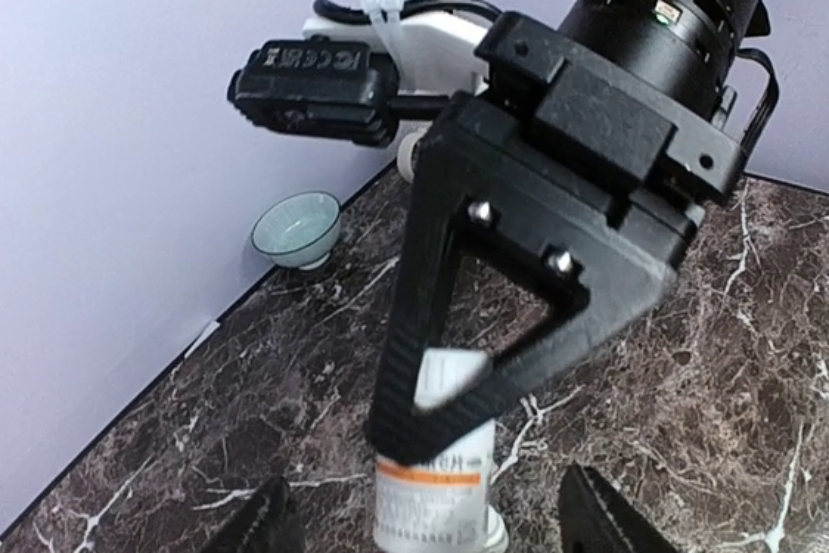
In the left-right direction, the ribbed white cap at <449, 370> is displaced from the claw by 0.004 m to the right.
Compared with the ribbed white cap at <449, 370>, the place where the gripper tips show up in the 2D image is lower.
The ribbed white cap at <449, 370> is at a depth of 0.117 m.
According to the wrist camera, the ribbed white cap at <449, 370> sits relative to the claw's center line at 0.009 m up.
